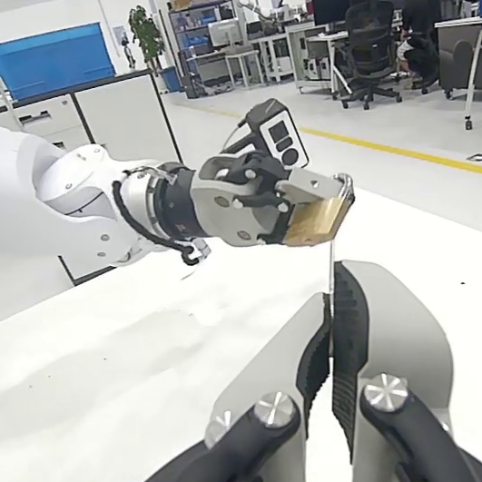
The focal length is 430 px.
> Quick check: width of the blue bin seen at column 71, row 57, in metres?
0.258 metres or so.
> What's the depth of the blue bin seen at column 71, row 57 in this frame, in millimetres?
That's 2064 millimetres.
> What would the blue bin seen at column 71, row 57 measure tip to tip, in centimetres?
About 51.4 centimetres, I think.
